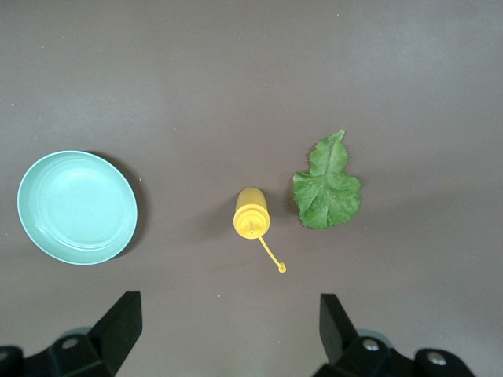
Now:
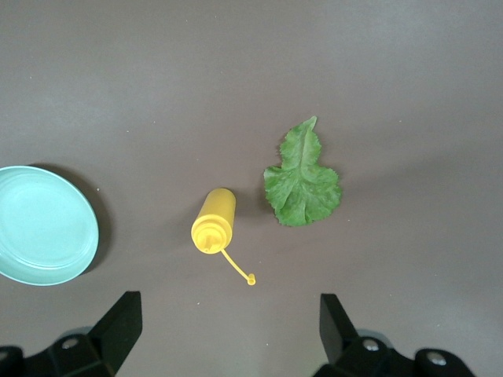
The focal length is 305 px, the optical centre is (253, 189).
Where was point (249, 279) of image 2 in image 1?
[280, 266]
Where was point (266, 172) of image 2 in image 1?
[295, 176]
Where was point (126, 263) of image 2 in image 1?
[156, 251]
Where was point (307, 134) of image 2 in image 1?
[335, 145]
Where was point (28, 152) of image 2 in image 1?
[82, 140]
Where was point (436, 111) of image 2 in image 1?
[450, 135]
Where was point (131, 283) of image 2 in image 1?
[158, 270]
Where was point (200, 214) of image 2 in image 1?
[241, 205]
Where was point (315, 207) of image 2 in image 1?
[336, 212]
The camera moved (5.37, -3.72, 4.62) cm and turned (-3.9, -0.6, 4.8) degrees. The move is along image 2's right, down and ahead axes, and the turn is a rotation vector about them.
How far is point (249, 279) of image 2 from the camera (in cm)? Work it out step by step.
In image 1: (280, 266)
Lens distortion: small
With the camera's turn undone = (280, 266) rotated by (3.9, 0.6, -4.8) degrees = (288, 242)
Parallax in x = 288 - 249 = 39 px
Pixels from centre = 288 - 253 = 35 px
Depth = (focal length × move right - pixels from centre × move ahead) / parallax = (305 × 5.37 - 35 × 4.62) / 39 = (1637.85 - 161.7) / 39 = 1476.15 / 39 = 37.9 cm
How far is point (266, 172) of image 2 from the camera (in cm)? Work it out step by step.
In image 1: (295, 176)
Lens distortion: small
With the camera's turn undone = (295, 176) rotated by (3.9, 0.6, -4.8) degrees = (296, 151)
Parallax in x = 296 - 266 = 30 px
Pixels from centre = 296 - 253 = 43 px
Depth = (focal length × move right - pixels from centre × move ahead) / parallax = (305 × 5.37 - 43 × 4.62) / 30 = (1637.85 - 198.66) / 30 = 1439.19 / 30 = 48.0 cm
